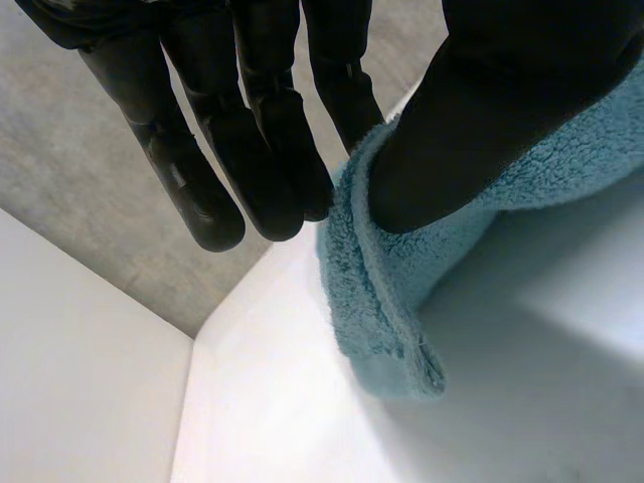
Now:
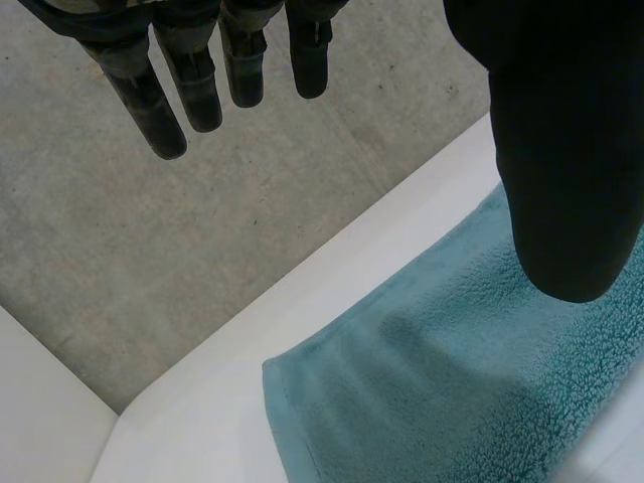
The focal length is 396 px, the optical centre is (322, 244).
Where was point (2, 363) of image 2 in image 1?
[87, 302]
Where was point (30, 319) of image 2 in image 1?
[97, 265]
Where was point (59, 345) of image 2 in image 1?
[128, 285]
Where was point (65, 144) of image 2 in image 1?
[88, 91]
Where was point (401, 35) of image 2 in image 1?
out of view
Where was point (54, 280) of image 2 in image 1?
[109, 226]
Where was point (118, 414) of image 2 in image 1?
[193, 338]
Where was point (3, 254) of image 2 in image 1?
[59, 208]
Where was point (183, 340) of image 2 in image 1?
[237, 265]
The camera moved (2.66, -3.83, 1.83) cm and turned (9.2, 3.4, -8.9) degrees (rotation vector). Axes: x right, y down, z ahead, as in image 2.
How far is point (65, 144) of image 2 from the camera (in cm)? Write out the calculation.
Same point in image 1: (88, 91)
Lens distortion: small
Corrected for the turn = (88, 91) rotated by (-9.2, -3.4, 8.9) degrees = (91, 121)
Shift in x = 91 - 65 = 26 px
Pixels from centre = 91 - 322 = -231 px
Depth = (focal length * move right - pixels from centre * move ahead) / shift = (396 * 2.66 - (-231) * 1.83) / 26 = (1053.36 - (-422.73)) / 26 = 1476.09 / 26 = 56.8 cm
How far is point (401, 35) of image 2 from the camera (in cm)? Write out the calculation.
Same point in image 1: out of view, so can't triangulate
Estimated depth: about 66.8 cm
